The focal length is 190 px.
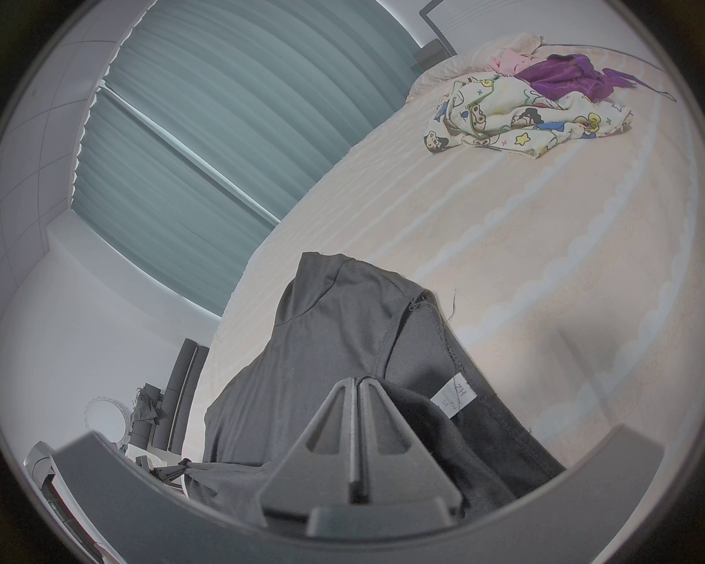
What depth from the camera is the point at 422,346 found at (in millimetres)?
140

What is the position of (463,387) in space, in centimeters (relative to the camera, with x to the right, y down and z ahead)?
(7.1, 6.8, 10.3)

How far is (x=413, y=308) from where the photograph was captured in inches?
6.29

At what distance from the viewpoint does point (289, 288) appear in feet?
1.16

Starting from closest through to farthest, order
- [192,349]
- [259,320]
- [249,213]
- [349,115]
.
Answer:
[259,320], [349,115], [249,213], [192,349]

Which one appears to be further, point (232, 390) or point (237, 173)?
point (237, 173)

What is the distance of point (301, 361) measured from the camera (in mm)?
229

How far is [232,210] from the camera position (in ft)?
4.58

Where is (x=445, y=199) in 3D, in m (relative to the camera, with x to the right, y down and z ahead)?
(0.116, -0.102, 0.211)

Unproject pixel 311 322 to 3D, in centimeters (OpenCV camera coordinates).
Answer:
(-5.8, 5.7, 26.0)

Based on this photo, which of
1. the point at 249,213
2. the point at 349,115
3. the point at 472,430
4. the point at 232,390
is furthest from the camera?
the point at 249,213

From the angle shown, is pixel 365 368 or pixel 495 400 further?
pixel 365 368

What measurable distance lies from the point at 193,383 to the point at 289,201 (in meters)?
2.02

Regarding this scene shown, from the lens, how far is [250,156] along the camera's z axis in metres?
1.16

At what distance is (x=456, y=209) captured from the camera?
192mm

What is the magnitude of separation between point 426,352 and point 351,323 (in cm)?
9.2

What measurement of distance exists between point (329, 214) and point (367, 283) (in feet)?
1.14

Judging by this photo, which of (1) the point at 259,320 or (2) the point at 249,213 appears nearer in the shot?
(1) the point at 259,320

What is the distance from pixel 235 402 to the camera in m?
0.29

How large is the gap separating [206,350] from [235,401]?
215.0 cm

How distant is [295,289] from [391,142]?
0.55m

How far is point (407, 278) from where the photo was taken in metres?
0.19

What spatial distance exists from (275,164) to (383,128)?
885 mm
